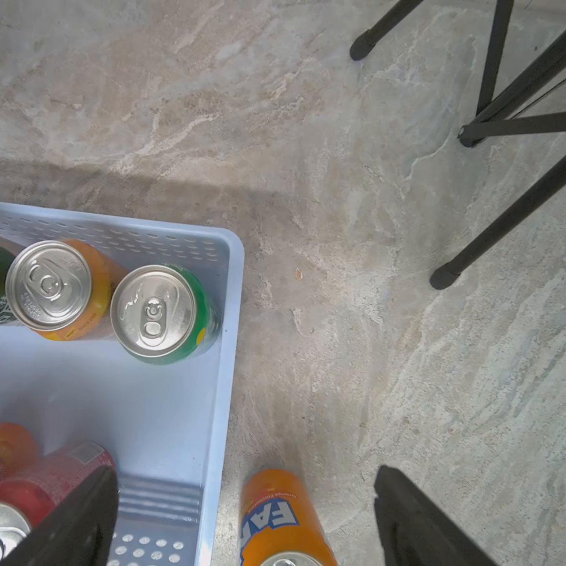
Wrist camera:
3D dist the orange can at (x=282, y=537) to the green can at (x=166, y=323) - 15 cm
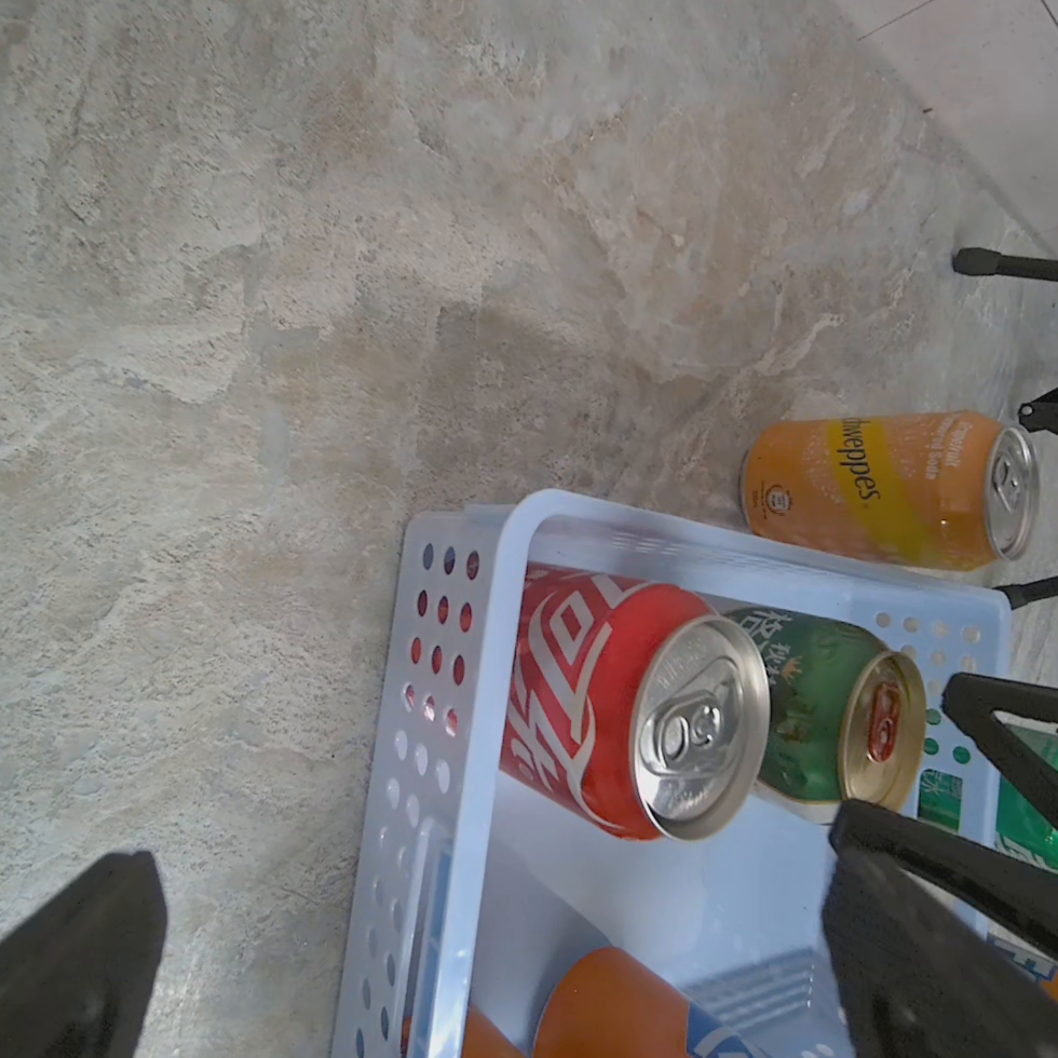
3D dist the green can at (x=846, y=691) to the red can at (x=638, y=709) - 10 cm
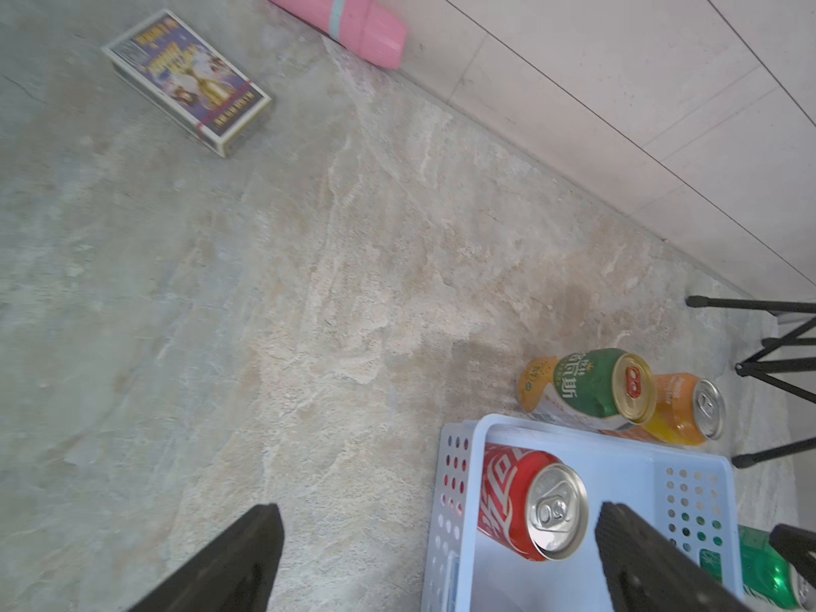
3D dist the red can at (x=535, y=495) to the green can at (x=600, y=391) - 10 cm
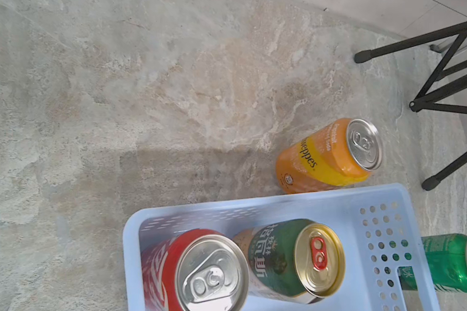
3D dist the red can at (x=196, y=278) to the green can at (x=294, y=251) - 8 cm
